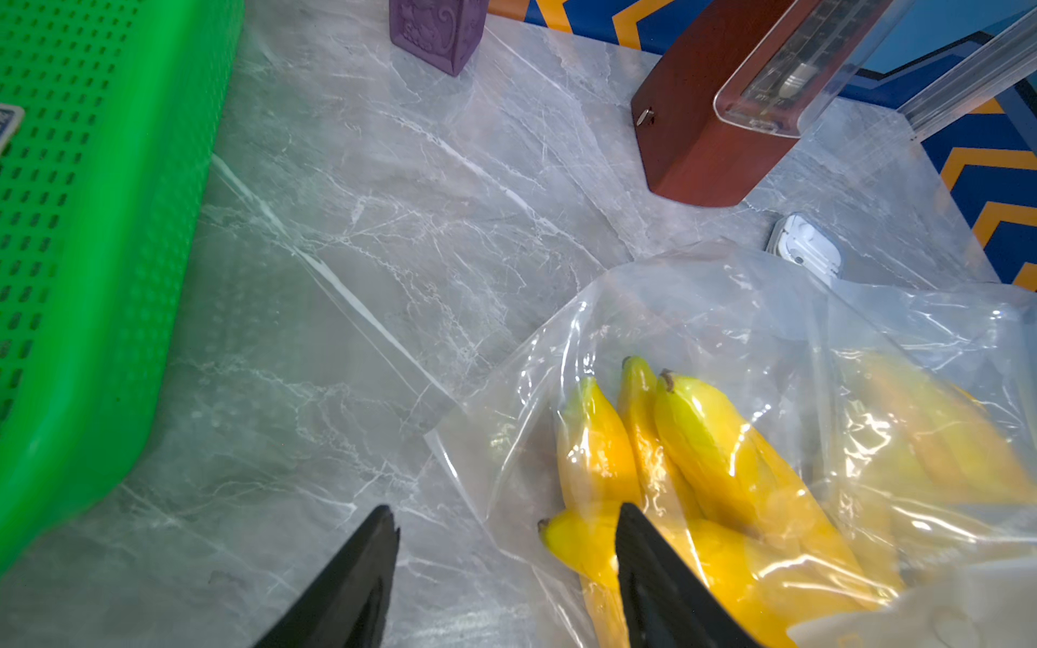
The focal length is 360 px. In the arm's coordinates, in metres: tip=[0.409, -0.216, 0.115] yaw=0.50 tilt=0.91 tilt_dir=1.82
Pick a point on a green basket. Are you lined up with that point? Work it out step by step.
Green basket: at (95, 277)
Where the gripper would land if lowered vertically: (450, 503)
Offset right in the picture ≈ -0.107 m
Offset up in the picture ≈ 0.054 m
Picture right, in the arm's axes = (cos(yaw), sin(yaw)) = (cos(0.50), sin(0.50)) = (0.878, 0.479)
Picture up, in the arm's axes = (-sin(yaw), cos(yaw)) = (-0.479, 0.878)
Move = offset right · picture right + offset up · picture up = -0.107 · (0.878, 0.479) + 0.054 · (-0.479, 0.878) = (-0.120, -0.004) m
Target = tip + move = (0.409, -0.216) + (-0.120, -0.004) = (0.289, -0.220) m
Distance to move = √((-0.120)² + (-0.004)²) = 0.120 m
Lined up (within 0.02 m)? 0.120 ≥ 0.02, so no
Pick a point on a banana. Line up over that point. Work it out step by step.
Banana: at (596, 455)
Where the gripper would land if lowered vertically: (450, 503)
Offset right in the picture ≈ 0.056 m
Offset up in the picture ≈ 0.019 m
Picture right, in the arm's axes = (cos(yaw), sin(yaw)) = (cos(0.50), sin(0.50)) = (0.878, 0.479)
Picture up, in the arm's axes = (-sin(yaw), cos(yaw)) = (-0.479, 0.878)
Move = offset right · picture right + offset up · picture up = 0.056 · (0.878, 0.479) + 0.019 · (-0.479, 0.878) = (0.040, 0.044) m
Target = tip + move = (0.409, -0.216) + (0.040, 0.044) = (0.449, -0.172) m
Distance to move = √(0.040² + 0.044²) = 0.059 m
Lined up to begin with (within 0.02 m)? 0.059 ≥ 0.02, so no
